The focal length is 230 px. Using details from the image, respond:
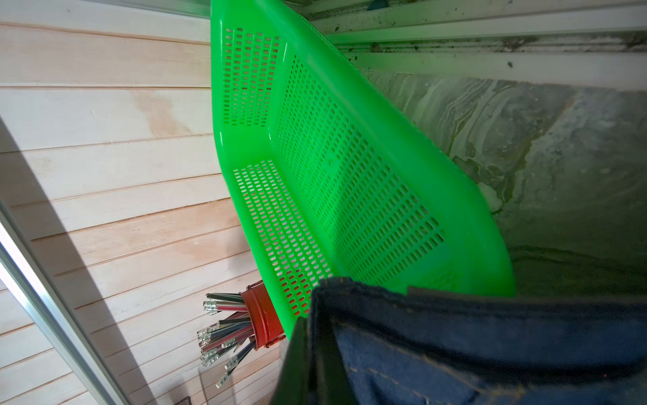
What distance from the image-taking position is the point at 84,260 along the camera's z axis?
36.3 cm

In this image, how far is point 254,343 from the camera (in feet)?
1.258

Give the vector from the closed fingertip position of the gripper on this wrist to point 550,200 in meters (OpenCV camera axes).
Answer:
(0.138, -0.050, 0.035)

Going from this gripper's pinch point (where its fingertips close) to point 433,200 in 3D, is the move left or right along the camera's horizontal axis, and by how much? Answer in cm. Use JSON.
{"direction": "right", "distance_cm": 4.8}

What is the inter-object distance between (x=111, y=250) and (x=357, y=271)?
40.3cm

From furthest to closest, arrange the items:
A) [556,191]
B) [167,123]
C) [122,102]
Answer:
[167,123], [122,102], [556,191]

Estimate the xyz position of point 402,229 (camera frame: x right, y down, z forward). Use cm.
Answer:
(8.4, 2.5, 20.7)

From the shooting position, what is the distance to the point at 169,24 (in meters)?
0.298

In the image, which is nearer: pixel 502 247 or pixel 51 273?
pixel 502 247

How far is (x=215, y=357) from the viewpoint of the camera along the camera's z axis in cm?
36.5

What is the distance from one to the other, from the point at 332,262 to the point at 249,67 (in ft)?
0.907

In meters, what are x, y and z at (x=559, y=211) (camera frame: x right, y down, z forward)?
(0.142, 0.006, 0.128)

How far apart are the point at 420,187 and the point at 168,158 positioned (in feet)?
1.284

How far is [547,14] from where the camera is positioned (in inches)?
4.98

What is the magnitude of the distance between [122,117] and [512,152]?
0.431 metres

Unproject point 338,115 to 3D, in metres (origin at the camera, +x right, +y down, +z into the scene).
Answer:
(0.031, -0.085, 0.245)

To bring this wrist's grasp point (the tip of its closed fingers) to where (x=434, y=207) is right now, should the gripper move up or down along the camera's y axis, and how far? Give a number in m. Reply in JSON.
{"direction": "up", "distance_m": 0.048}

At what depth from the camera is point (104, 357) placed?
0.452m

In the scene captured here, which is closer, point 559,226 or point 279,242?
point 559,226

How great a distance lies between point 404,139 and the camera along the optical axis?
94 mm

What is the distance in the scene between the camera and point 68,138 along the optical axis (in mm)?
294

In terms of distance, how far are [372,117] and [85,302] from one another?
544 mm

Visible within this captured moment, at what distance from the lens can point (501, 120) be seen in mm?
140

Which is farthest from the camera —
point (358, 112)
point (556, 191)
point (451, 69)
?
point (451, 69)

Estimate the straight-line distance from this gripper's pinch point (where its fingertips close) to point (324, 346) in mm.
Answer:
22

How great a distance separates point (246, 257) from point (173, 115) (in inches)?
12.35

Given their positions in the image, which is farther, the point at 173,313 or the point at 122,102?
the point at 173,313
